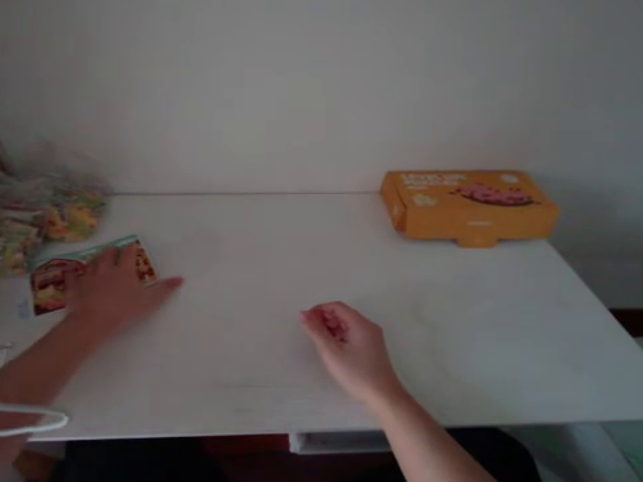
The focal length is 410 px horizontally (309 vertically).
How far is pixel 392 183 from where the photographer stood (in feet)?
2.248

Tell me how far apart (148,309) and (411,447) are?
309 millimetres

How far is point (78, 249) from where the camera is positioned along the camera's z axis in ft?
1.814

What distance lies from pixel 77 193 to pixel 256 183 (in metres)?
0.316

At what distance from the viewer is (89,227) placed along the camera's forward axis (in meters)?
0.571

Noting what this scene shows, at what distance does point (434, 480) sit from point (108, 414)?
0.287m

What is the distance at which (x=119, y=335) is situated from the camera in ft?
1.378

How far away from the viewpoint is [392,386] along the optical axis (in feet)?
1.374

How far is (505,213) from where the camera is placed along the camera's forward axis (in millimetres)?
659

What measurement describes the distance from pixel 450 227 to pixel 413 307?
0.176m

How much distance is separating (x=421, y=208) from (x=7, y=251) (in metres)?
0.582

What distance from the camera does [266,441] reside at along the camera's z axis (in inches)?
40.43

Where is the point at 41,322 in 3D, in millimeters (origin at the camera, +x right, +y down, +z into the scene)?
(-337, 131, 461)

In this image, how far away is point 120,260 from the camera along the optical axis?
497 millimetres

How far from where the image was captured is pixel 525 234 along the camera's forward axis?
67.6 centimetres

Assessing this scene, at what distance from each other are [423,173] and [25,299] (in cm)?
63.7

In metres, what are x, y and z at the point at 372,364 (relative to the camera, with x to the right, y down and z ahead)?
(0.045, 0.157, 0.424)

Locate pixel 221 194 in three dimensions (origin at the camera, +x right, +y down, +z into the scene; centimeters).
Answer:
(-19.0, -11.7, 74.9)
